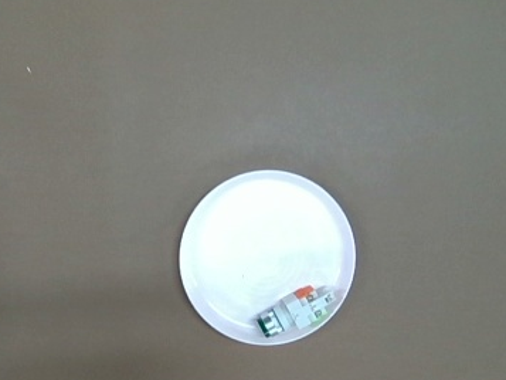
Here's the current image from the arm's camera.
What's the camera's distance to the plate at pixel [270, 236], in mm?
586
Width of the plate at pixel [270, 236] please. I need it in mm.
183
